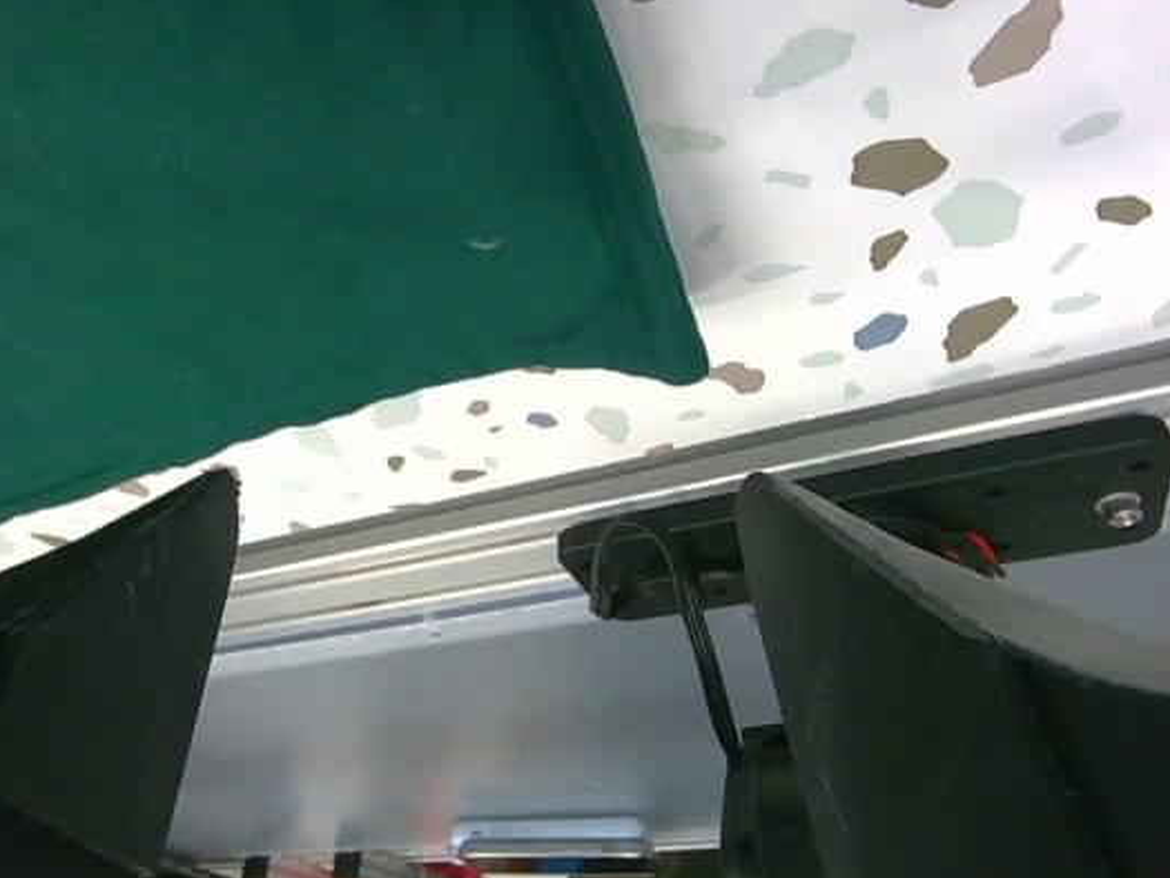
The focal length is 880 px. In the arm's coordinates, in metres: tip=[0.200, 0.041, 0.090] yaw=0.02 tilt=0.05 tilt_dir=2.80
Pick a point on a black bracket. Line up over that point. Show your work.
Black bracket: pixel (879, 504)
Spot straight below the gripper: (504, 197)
Offset right in the picture ≈ 0.125 m
Offset up in the picture ≈ -0.123 m
Picture right, in the arm's axes = (cos(yaw), sin(yaw)) = (cos(0.02), sin(0.02)) = (1.000, 0.020)
Picture up, in the arm's axes = (-sin(yaw), cos(yaw)) = (-0.020, 1.000)
Move = offset right × picture right + offset up × picture up = 0.125 × (1.000, 0.020) + (-0.123) × (-0.020, 1.000) = (0.127, -0.120) m
Goal = tip + move = (0.200, 0.041) + (0.127, -0.120) = (0.327, -0.079) m
Length of the move = √(0.127² + (-0.120)²) = 0.175 m
Lined up already (within 0.02 m)? 0.175 ≥ 0.02, so no
